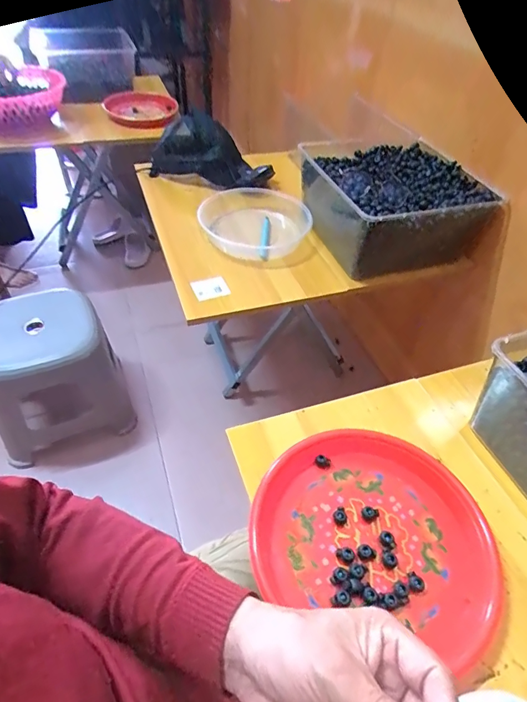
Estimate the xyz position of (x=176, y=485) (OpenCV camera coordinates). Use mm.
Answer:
(-241, 371, 1160)

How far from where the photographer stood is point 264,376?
1.23 meters

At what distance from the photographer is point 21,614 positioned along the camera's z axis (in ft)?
0.73

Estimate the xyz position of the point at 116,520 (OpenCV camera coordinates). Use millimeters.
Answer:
(-121, 140, 346)

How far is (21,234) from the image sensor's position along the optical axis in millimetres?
1487

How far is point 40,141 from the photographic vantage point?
1.04 m

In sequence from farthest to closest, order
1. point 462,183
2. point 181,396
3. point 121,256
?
point 121,256 → point 181,396 → point 462,183

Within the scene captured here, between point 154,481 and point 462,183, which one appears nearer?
point 462,183

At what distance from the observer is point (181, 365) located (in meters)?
1.29

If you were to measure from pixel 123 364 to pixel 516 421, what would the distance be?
3.376ft

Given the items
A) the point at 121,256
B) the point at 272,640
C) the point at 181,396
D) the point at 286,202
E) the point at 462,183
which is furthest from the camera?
the point at 121,256

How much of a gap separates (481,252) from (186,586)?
31.63 inches

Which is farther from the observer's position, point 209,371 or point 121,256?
point 121,256

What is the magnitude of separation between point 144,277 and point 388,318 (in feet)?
3.19

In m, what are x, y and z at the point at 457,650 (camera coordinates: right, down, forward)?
(0.175, 0.271, 0.380)

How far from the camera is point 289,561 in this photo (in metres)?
0.45

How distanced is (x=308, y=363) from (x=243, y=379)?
206 millimetres

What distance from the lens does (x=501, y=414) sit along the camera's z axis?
0.52 metres

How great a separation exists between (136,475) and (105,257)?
2.769ft

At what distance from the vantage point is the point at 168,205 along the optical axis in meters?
1.10

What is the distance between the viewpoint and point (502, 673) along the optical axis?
1.285 feet

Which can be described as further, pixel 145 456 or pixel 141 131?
pixel 141 131

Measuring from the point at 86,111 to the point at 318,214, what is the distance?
2.303 feet
